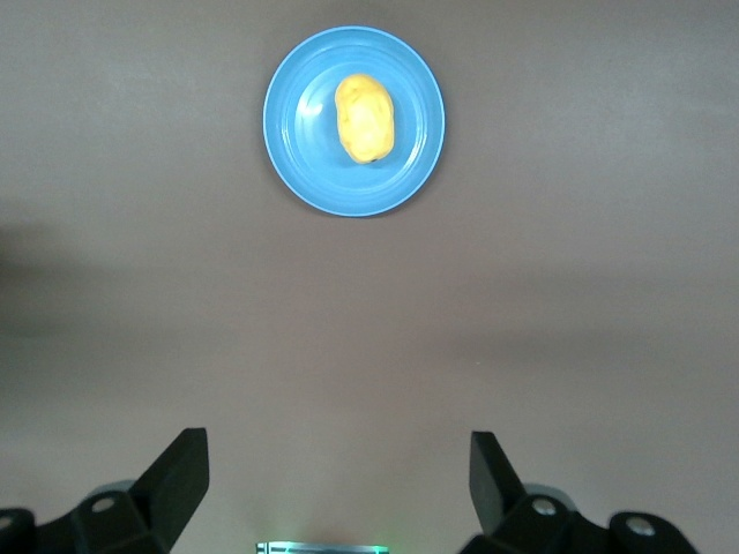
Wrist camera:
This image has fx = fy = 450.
### Determine whether the potato @ column 364, row 117 is positioned at a distance of less than 70 cm from the camera.
yes

### How far are the potato @ column 364, row 117 and the spot at column 710, row 351 from each other, in centimetres?
53.0

### Is the spot at column 635, row 403 nearer than 30 cm to the camera or not?
no

